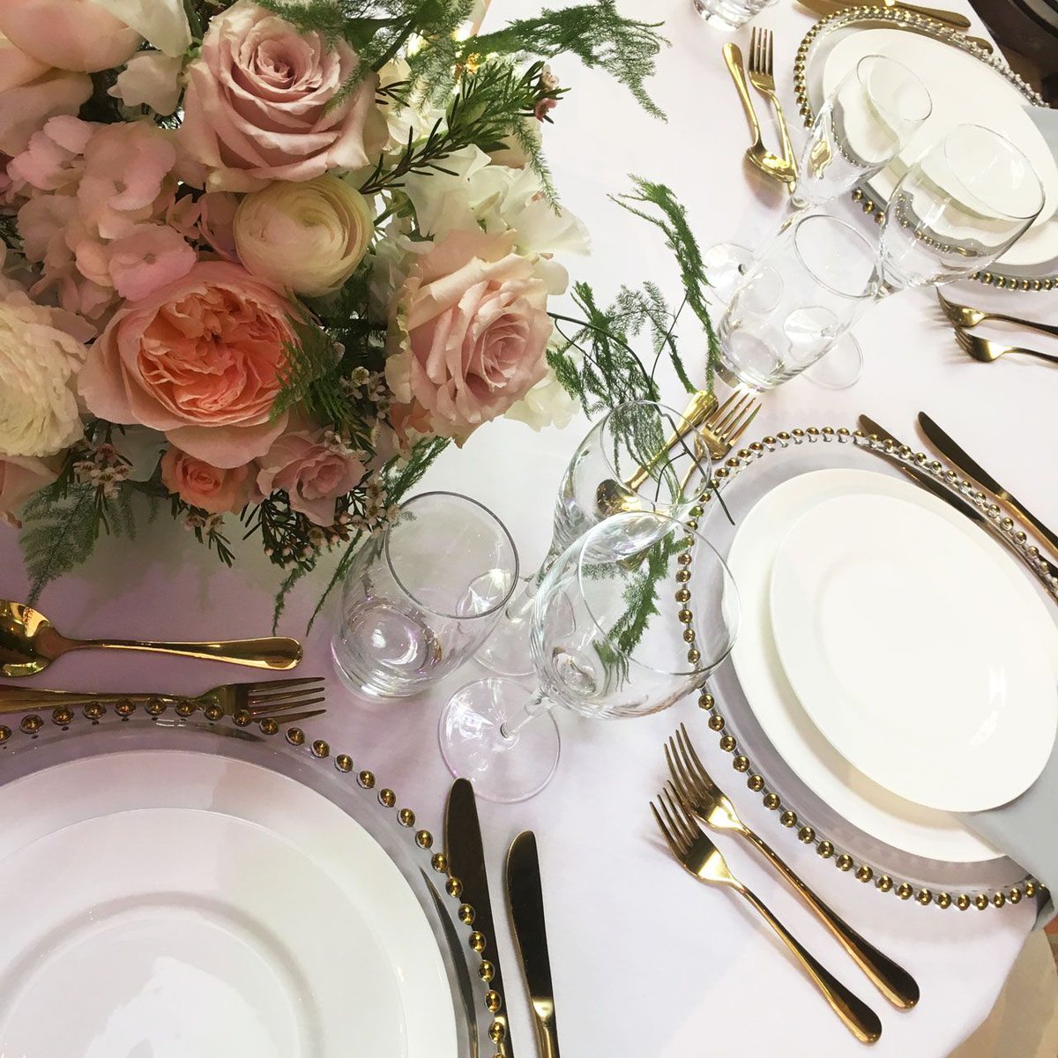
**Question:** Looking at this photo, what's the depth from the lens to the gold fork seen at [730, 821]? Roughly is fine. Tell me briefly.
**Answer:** It's about 744 millimetres away.

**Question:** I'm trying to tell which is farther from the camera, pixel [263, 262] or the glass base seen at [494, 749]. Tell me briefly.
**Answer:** The glass base seen at [494, 749], I'd say.

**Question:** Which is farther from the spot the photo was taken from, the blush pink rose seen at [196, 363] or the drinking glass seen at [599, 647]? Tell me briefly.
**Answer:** That's the drinking glass.

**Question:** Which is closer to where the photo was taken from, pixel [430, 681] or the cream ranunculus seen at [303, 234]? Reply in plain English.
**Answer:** The cream ranunculus seen at [303, 234], by the look of it.

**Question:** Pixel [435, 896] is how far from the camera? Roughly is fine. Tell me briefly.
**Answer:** That's 641 millimetres.

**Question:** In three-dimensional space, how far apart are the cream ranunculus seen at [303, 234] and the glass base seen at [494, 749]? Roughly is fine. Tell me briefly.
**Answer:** Estimated: 308 millimetres.

